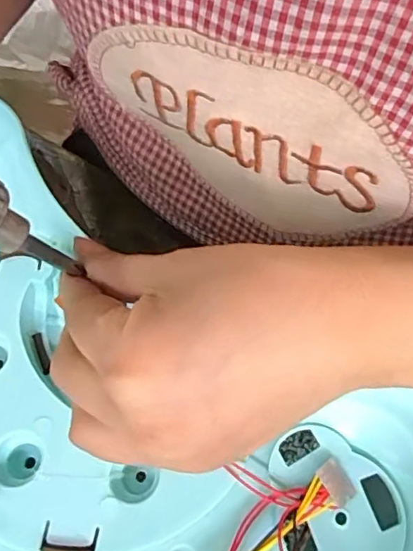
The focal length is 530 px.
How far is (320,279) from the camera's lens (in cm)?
15.9

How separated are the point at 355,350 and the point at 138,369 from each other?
0.214ft

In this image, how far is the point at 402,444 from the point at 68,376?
0.143m

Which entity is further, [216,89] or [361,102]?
[216,89]

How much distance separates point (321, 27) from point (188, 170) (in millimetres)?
120

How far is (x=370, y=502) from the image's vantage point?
0.222 meters

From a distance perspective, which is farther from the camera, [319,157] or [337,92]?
[319,157]

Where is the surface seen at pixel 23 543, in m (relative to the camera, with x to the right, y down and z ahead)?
(-0.073, 0.107, 0.223)

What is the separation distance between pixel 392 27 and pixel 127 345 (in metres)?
0.112

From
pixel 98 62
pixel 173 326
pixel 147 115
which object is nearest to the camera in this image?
pixel 173 326

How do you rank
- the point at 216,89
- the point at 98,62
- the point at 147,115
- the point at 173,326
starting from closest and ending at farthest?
the point at 173,326, the point at 216,89, the point at 98,62, the point at 147,115

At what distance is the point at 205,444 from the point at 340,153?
0.104 meters

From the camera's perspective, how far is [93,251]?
0.202 meters

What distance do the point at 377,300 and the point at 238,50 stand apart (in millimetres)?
86

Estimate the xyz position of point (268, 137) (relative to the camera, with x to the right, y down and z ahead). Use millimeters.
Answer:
(23, -51, 189)

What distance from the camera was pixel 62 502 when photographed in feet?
0.747

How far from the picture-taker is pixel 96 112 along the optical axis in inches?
11.77

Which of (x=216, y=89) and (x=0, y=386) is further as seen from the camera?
(x=0, y=386)

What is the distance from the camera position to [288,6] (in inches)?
5.43

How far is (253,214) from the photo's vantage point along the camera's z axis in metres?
0.235

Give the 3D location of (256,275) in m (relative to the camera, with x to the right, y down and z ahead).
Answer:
(0.015, 0.000, 0.159)

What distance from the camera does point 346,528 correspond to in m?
0.218

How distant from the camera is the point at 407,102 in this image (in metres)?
0.146
